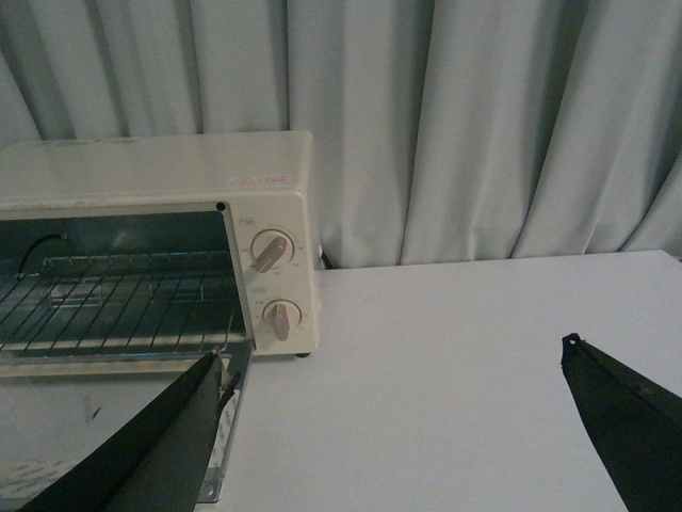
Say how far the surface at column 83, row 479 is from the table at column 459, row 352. 446 mm.
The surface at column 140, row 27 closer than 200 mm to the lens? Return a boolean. False
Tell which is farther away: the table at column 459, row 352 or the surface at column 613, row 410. The table at column 459, row 352.
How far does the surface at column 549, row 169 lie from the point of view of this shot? 540 mm.
